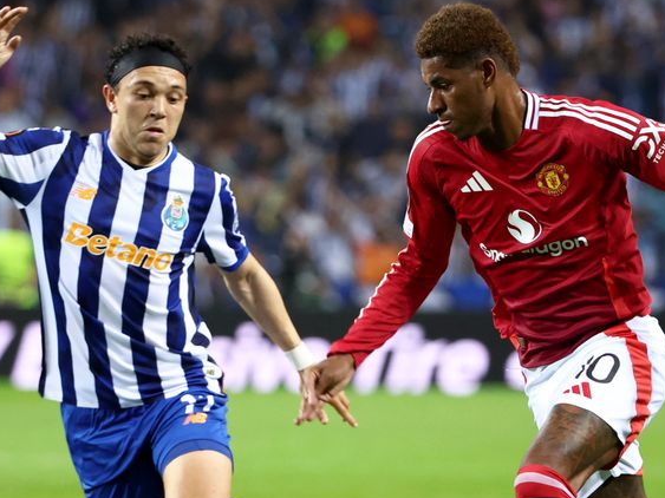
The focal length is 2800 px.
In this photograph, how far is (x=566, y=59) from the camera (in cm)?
3658

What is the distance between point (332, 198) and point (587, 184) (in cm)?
2305

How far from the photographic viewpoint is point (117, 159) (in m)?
11.4

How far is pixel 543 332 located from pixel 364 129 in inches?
961

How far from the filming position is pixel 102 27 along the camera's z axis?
39.2 metres

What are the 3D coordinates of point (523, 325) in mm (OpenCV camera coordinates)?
(749, 298, 10956)

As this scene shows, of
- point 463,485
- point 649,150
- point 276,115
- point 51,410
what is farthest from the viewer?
point 276,115

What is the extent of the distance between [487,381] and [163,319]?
17959 mm

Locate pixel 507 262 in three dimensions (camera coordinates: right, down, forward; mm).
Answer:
(677, 53, 10839)

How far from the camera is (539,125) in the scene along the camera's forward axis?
10644 mm

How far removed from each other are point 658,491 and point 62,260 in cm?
799

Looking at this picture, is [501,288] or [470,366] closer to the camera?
[501,288]

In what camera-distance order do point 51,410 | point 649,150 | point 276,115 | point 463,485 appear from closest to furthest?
1. point 649,150
2. point 463,485
3. point 51,410
4. point 276,115

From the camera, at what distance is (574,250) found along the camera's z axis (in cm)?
1061

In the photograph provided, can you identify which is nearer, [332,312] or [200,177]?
[200,177]

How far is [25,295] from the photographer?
3189 centimetres

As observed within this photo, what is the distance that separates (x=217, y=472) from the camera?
10.3 meters

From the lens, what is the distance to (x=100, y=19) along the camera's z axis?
39675mm

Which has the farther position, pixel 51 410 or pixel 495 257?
pixel 51 410

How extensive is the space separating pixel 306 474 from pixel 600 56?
55.9 feet

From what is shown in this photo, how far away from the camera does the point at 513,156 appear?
10667mm

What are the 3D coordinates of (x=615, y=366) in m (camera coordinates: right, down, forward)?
(1.04, 0.43, 10.25)

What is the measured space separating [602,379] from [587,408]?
0.26 metres
